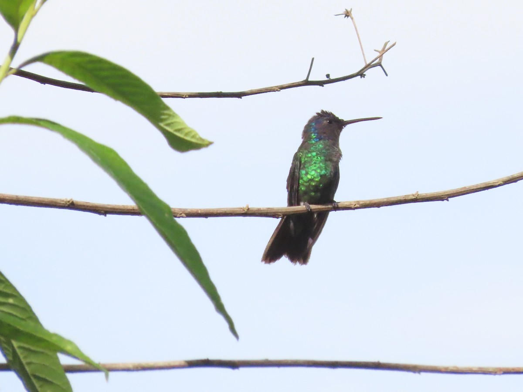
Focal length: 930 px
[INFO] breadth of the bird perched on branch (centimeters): 2.4
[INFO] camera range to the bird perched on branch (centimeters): 44.9
